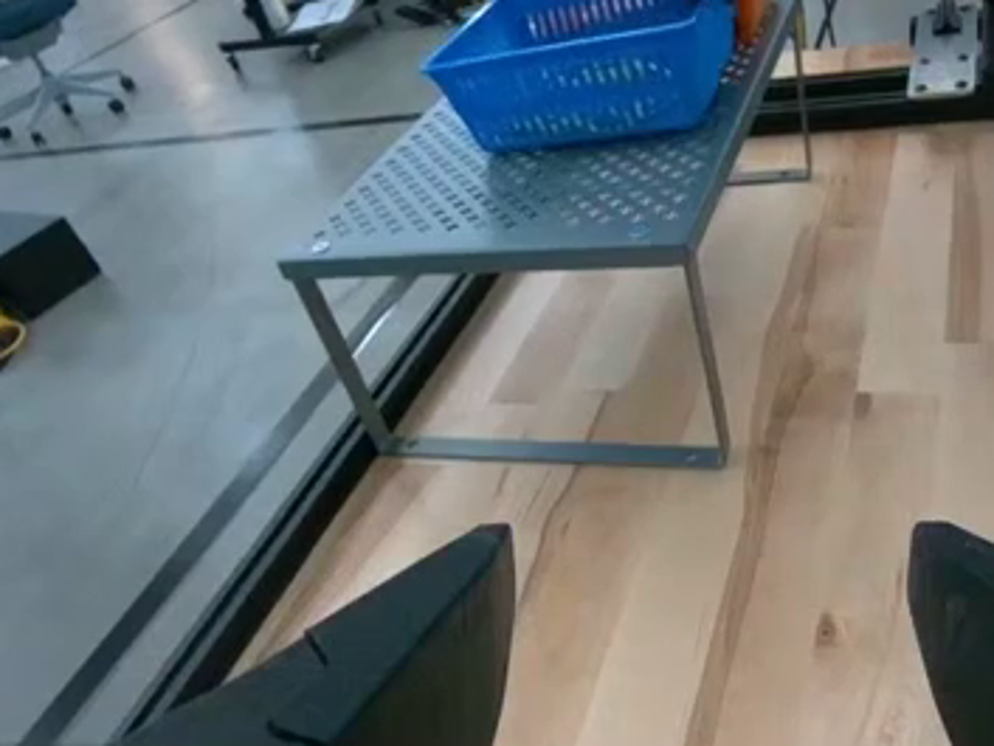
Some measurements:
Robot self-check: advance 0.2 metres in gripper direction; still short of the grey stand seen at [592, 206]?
Yes
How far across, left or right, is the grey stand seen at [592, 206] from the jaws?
Left 0.032 metres
